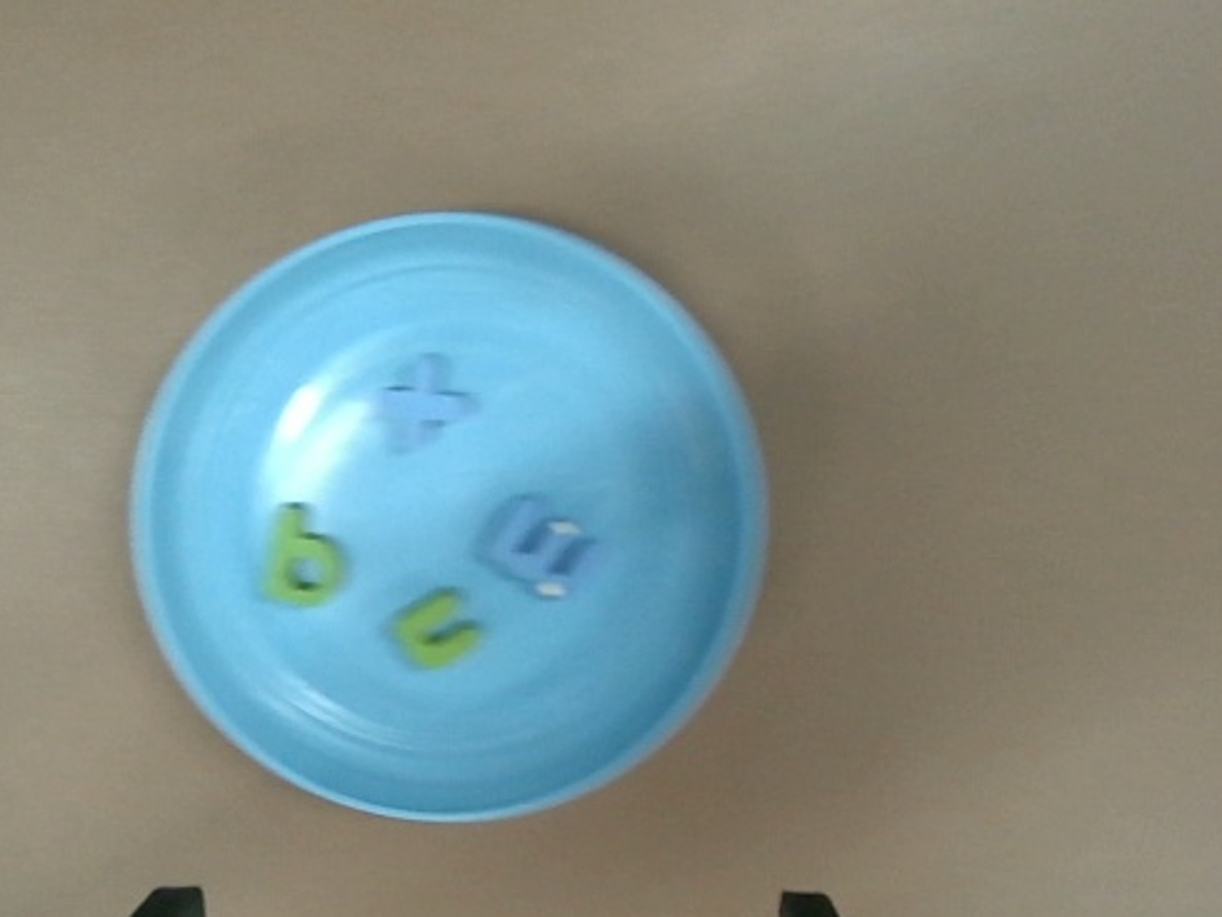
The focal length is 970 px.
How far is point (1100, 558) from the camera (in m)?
0.38
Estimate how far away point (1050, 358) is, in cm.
35.8
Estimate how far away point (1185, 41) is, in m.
0.34
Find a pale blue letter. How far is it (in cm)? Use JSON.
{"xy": [536, 543], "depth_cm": 33.7}
